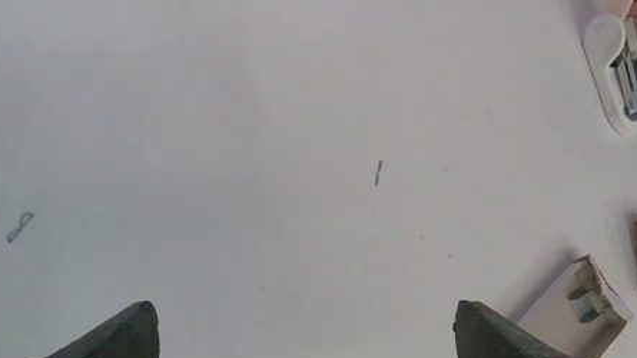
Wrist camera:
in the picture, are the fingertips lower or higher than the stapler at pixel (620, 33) Lower.
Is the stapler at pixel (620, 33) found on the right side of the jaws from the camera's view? Yes.
